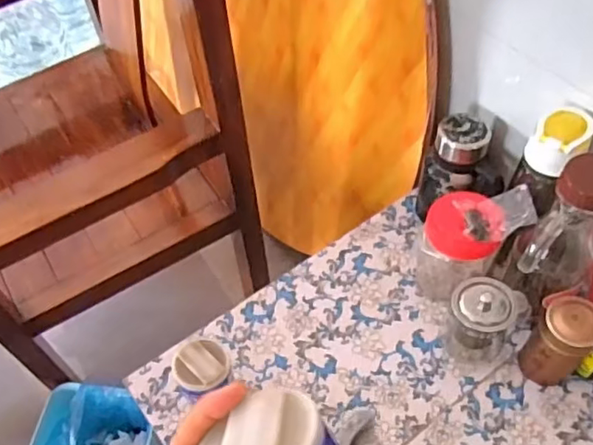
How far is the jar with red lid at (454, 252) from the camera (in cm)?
77.7
